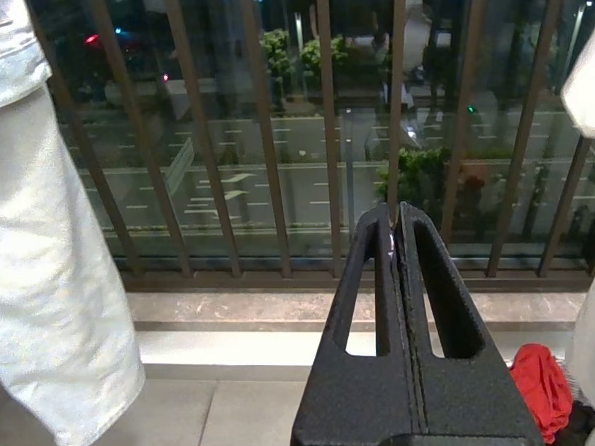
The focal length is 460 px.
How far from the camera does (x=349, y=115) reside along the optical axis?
0.91 meters

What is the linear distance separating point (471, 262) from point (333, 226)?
349 millimetres

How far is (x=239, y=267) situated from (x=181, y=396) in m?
0.40

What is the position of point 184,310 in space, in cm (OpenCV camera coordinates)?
(-27.2, 21.3, 116.1)

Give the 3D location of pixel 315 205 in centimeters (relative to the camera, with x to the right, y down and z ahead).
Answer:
(4.3, -3.8, 105.1)

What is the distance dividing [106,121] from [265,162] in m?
0.32

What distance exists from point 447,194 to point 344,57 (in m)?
0.37

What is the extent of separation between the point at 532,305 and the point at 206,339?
80.2 centimetres

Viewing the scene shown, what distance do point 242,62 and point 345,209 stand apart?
37.9cm

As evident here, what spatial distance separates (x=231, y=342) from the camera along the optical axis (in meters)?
1.19

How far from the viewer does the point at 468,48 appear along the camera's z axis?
2.606 feet

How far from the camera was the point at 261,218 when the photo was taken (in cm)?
108.7

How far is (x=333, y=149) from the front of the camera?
95.1 centimetres

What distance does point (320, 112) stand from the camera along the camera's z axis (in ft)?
2.98

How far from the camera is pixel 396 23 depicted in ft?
2.58

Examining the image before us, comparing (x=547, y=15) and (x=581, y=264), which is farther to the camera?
(x=581, y=264)

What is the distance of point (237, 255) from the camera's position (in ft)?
3.76

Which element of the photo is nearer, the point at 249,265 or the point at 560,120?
the point at 560,120

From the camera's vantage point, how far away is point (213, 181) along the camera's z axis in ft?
3.39

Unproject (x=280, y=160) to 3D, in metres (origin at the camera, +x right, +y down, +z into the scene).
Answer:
(-0.034, -0.130, 0.986)
